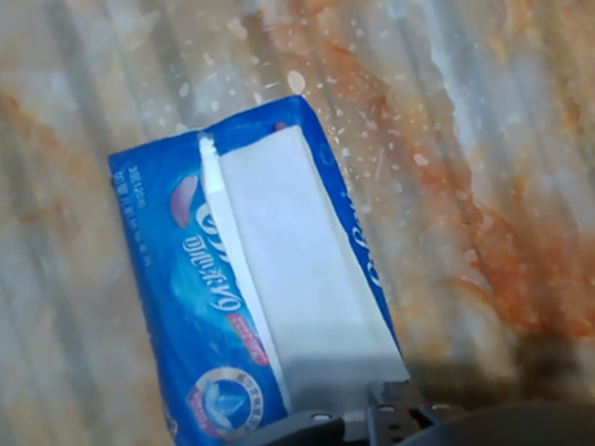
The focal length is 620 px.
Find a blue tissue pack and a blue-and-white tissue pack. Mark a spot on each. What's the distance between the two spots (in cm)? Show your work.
Blue tissue pack: pixel (220, 394), depth ≈ 25.0 cm
Blue-and-white tissue pack: pixel (267, 310), depth ≈ 24.9 cm
Offset in the image plane ≈ 3.8 cm
Depth offset = 25.0 − 24.9 = 0.1 cm
Total distance = √(offset in the image plane² + depth offset²) = √(3.8² + 0.1²) = 3.8 cm
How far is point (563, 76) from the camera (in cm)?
30.9
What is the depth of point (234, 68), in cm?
31.0
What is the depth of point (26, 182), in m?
0.310
